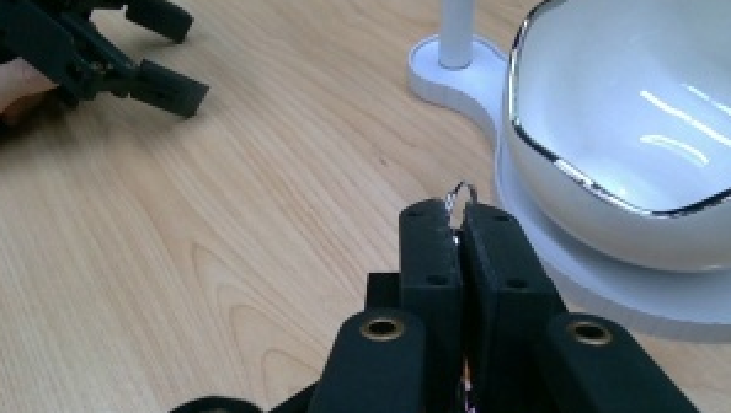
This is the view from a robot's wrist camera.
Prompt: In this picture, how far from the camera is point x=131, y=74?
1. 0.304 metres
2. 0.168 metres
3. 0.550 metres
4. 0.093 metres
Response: 1

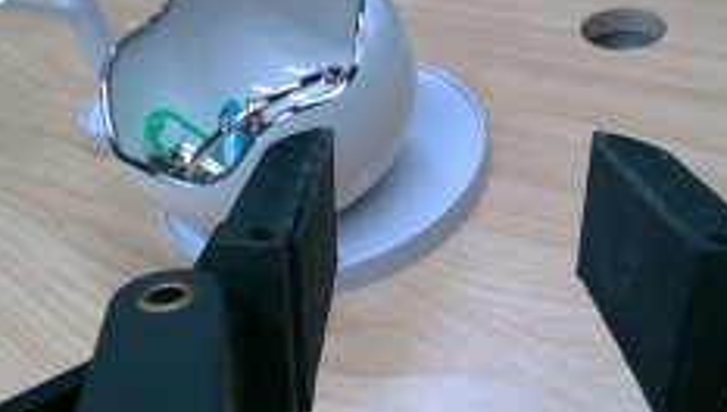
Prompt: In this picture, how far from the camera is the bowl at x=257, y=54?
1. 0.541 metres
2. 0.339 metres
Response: 2

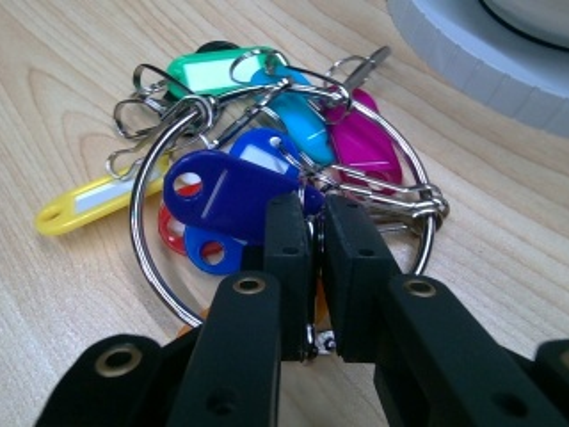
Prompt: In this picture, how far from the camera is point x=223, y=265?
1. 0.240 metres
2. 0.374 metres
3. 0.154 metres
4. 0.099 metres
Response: 4

